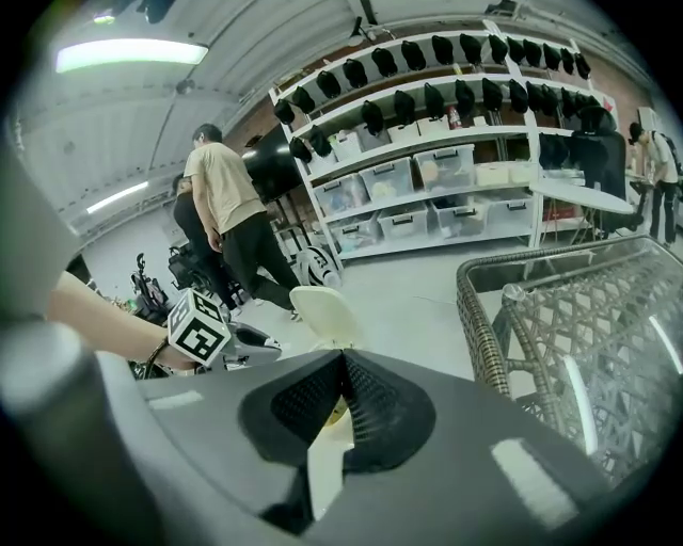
The point at <343, 188> appears at a camera distance of 131 centimetres.
distance from the point at <350, 173> to the point at <402, 252> is roughly 95 centimetres
In camera coordinates, the point at <441, 301> has a depth of 96 centimetres.
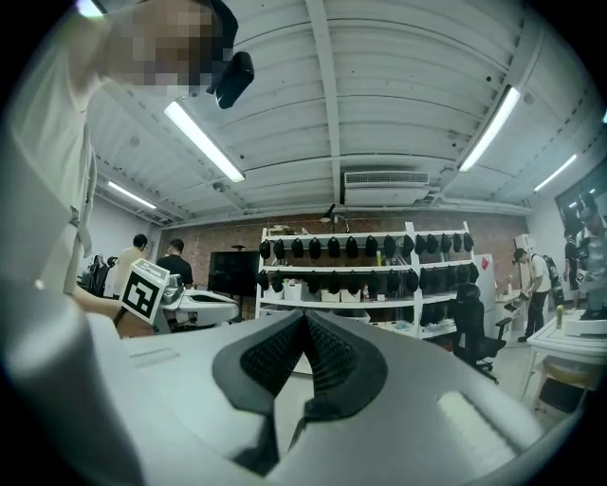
The point at <410, 321> appears at a camera distance of 141 centimetres.
distance from the point at <325, 180> to the point at <225, 233> is roughly 257 centimetres
In camera coordinates, the point at <325, 180> has a depth of 228 centimetres.
